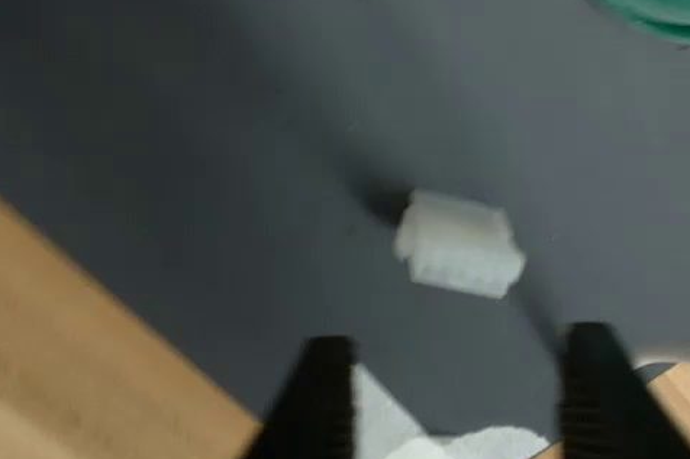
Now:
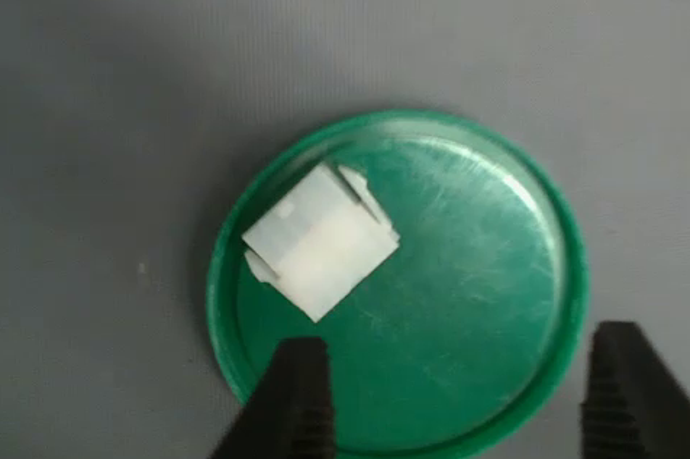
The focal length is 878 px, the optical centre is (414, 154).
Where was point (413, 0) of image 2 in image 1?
out of view
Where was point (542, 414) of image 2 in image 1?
out of view
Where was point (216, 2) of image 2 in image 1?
out of view
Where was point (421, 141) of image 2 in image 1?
out of view
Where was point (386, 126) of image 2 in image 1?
out of view
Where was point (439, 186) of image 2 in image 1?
out of view
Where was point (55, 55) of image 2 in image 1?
out of view
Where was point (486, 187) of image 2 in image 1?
out of view
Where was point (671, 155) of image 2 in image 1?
out of view
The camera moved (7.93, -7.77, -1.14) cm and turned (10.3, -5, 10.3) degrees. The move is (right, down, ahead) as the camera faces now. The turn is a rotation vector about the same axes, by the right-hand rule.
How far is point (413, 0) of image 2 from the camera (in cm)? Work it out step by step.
Match in image 1: out of view, so can't triangulate
Depth by eye ≈ 19.0 cm
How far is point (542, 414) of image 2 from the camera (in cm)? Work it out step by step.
Match in image 1: out of view, so can't triangulate
Depth by eye ≈ 21.7 cm
